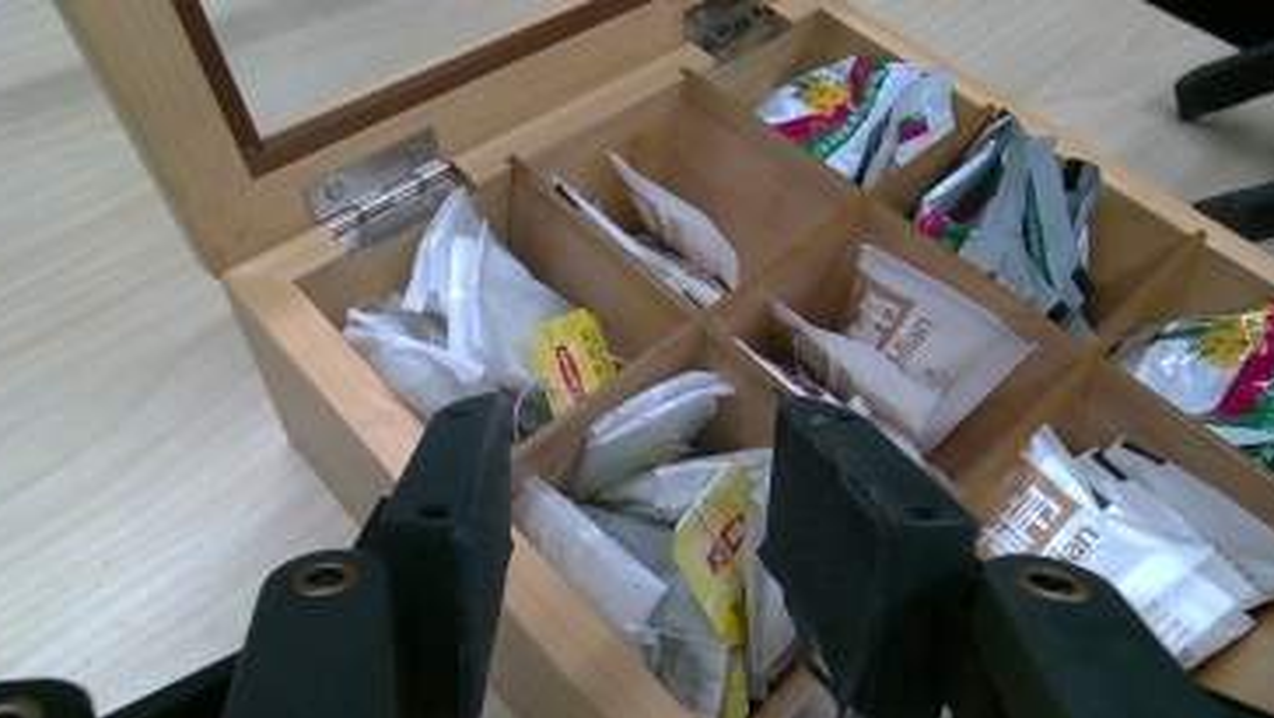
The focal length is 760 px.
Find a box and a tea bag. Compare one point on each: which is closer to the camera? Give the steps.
Box: at (589, 82), depth ≈ 22.4 cm
Tea bag: at (638, 436), depth ≈ 17.1 cm
Compare the depths: 17.1 < 22.4
Closer to the camera: tea bag
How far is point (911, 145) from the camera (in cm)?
24.3
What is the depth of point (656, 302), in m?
0.189
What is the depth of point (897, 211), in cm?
22.5
